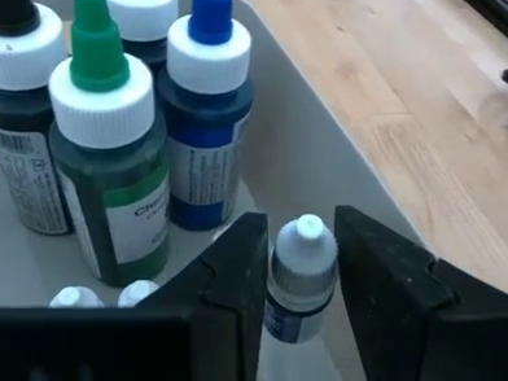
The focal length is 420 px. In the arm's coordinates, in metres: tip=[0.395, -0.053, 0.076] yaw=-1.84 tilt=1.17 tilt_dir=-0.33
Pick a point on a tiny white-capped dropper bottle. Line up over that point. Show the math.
Tiny white-capped dropper bottle: pixel (301, 271)
Where the gripper would land: (259, 345)
Offset right in the picture ≈ -0.002 m
Offset up in the picture ≈ -0.018 m (measured parallel to the ground, though from here the point appears above the landing spot)
Picture right, in the arm's axes = (cos(yaw), sin(yaw)) = (cos(-1.84), sin(-1.84)) = (-0.266, -0.964)
Picture up, in the arm's axes = (-sin(yaw), cos(yaw)) = (0.964, -0.266)
Move = offset right × picture right + offset up × picture up = -0.002 × (-0.266, -0.964) + (-0.018) × (0.964, -0.266) = (-0.017, 0.007) m
Goal = tip + move = (0.395, -0.053) + (-0.017, 0.007) = (0.378, -0.046) m
Length of the move = √((-0.017)² + 0.007²) = 0.018 m
Lined up already (within 0.02 m)? 0.018 < 0.02, so yes
